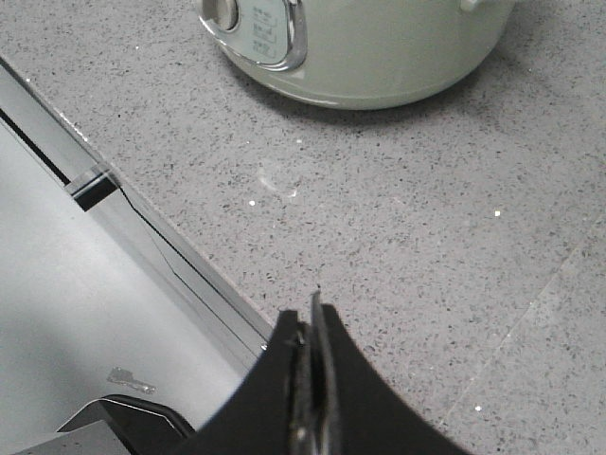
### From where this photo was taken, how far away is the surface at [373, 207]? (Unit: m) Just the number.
0.323

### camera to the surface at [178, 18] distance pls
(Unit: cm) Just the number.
41.3

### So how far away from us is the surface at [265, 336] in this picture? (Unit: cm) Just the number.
30.7

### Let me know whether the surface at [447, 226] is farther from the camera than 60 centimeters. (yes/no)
No.

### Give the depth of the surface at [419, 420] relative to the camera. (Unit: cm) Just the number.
6.9

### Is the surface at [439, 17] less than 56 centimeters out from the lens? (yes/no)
Yes.

